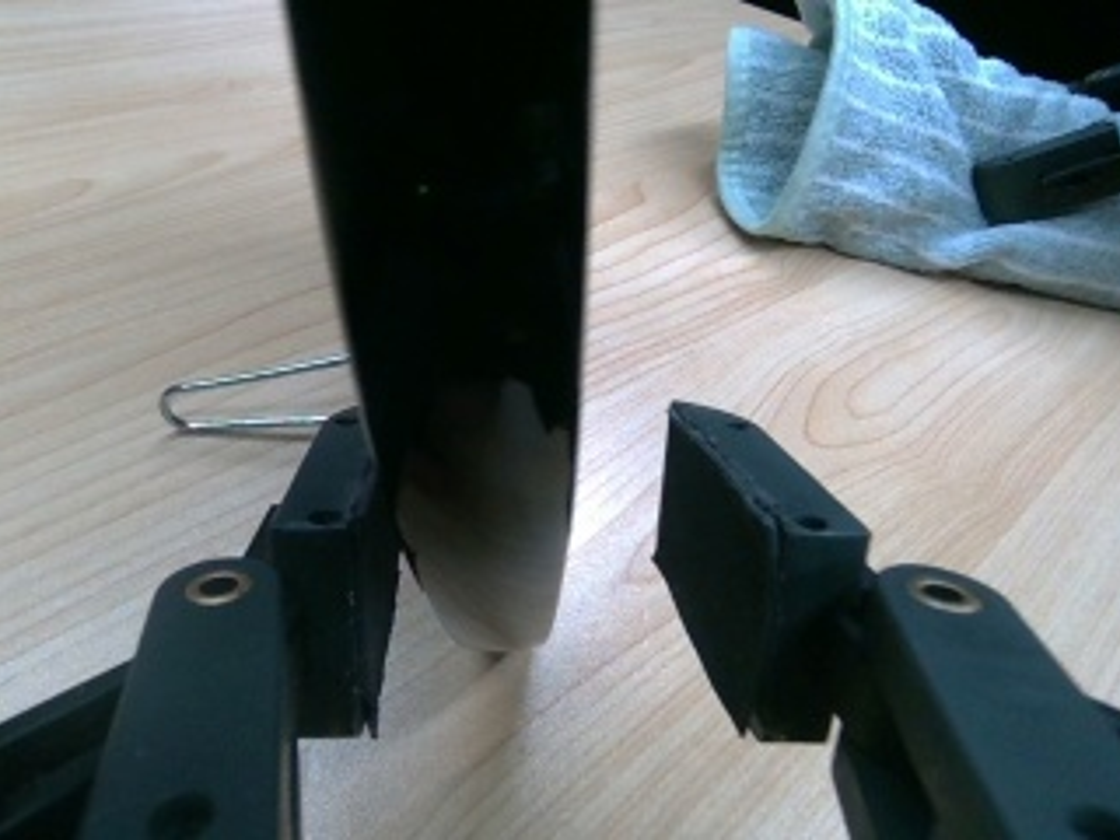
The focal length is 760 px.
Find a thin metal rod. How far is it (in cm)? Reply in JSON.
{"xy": [215, 425], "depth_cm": 18.1}
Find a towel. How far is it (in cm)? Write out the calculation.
Position in the image: (869, 113)
Endpoints: (935, 271), (984, 59)
Span in the image = sqrt((984 - 935)**2 + (271 - 59)**2) = 218 px
Real span ~ 7.4 cm
Depth = focal length * real span / span in the image = 760 * 7.4 / 218 = 25.8 cm
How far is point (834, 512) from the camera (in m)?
0.075
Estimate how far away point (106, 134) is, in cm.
28.5
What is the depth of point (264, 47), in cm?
37.4
